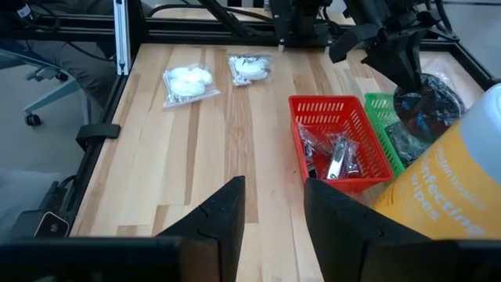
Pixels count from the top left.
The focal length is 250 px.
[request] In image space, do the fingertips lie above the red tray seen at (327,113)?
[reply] No.
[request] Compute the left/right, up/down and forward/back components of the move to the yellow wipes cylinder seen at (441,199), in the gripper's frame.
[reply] The TCP reaches the yellow wipes cylinder seen at (441,199) after a tool-frame translation of 14.6 centimeters right, 6.1 centimeters down and 8.2 centimeters forward.
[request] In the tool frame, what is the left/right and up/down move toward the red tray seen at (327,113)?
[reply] To center the red tray seen at (327,113) on the tool axis, the gripper moves 11.5 centimeters right and 4.9 centimeters down.
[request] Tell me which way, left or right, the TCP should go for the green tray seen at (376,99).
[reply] I'm going with right.
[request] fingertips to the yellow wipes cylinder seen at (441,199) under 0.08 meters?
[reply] no
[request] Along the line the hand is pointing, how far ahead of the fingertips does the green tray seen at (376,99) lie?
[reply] 31.5 centimeters ahead.
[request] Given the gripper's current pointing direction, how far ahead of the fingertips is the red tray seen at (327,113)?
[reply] Estimated 31.4 centimeters.
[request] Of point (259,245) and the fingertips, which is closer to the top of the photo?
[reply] The fingertips are nearer the top of the photo than point (259,245).
